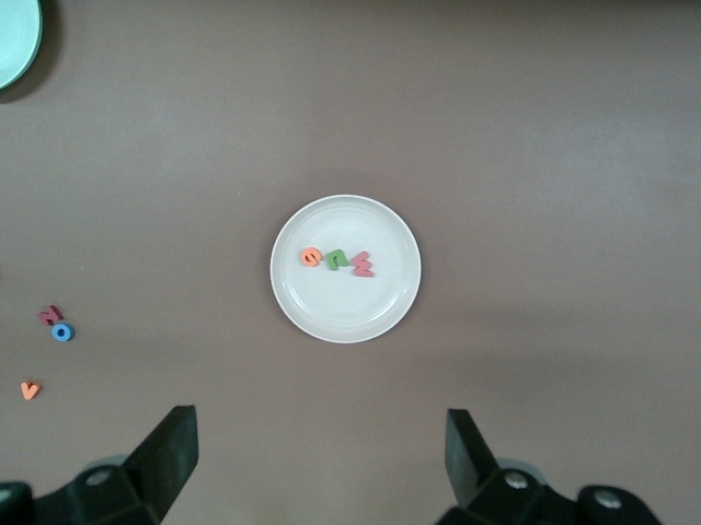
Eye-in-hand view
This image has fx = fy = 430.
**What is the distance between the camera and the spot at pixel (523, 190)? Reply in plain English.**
Looks like 57.1 centimetres.

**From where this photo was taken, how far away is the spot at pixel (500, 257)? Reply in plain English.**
About 58.3 centimetres from the camera.

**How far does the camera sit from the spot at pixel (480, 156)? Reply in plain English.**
Its depth is about 56.4 centimetres.

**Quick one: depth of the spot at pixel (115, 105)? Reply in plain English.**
The camera is 55.0 centimetres from the spot at pixel (115, 105).

